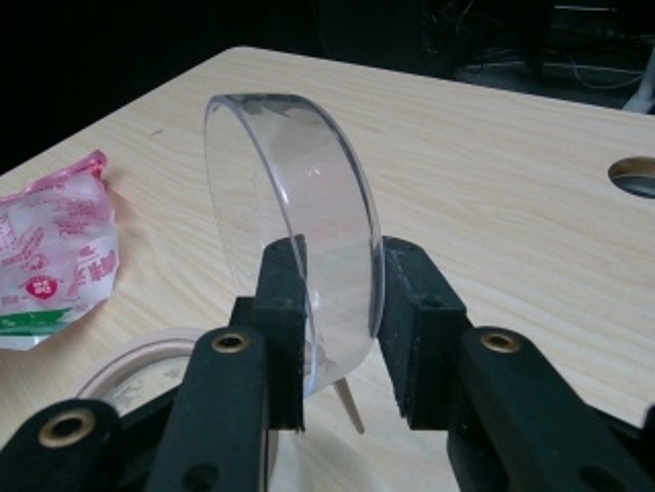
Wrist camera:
Point (x=473, y=60) to point (x=576, y=386), how far, in centimeters? Answer: ~178.5 cm
Point (x=441, y=35) from point (x=484, y=29), distance, in centimeters? Answer: ~17.9 cm
I want to know how far point (x=576, y=386) is from the camera. [centimeters] Answer: ~22.7 cm
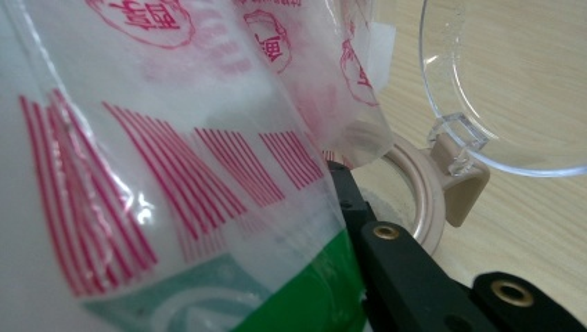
Point (x=476, y=90) to point (x=512, y=82), how far, in centimeters? Answer: ~3.3 cm
Point (x=511, y=36) from point (x=565, y=126), distance, in centimeters? Answer: ~12.4 cm
I want to know how far point (x=511, y=36) is from the camera. [centimeters] Answer: ~30.3 cm
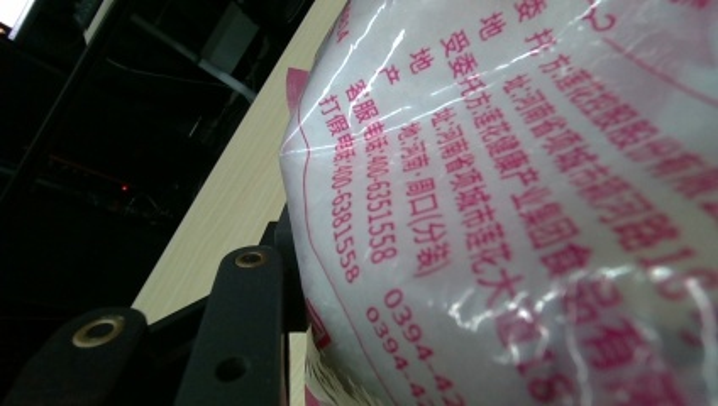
Point (x=95, y=170) to point (x=332, y=251), how far, in centimeters? Answer: ~194.1 cm
Point (x=400, y=237) from point (x=354, y=71), distance, in centimeters? Answer: ~4.6 cm
I want to know how far point (x=556, y=166) is from the camera. [centimeters] Answer: ~6.3 cm
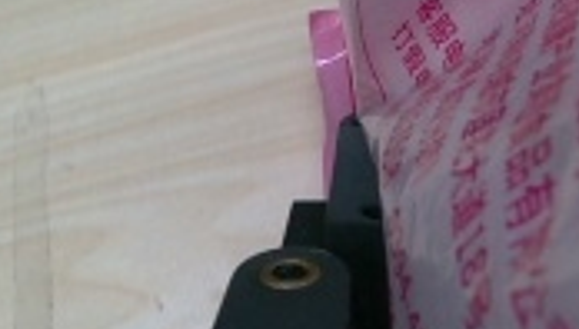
Point (x=317, y=294) to point (x=554, y=247), how far, in centimeters? Answer: ~2.6 cm
Point (x=101, y=28) from point (x=527, y=314), distance, in centimeters? Answer: ~19.8 cm
I want to know how far point (x=527, y=314) is from the camera. [centimeters] Answer: ~6.1 cm
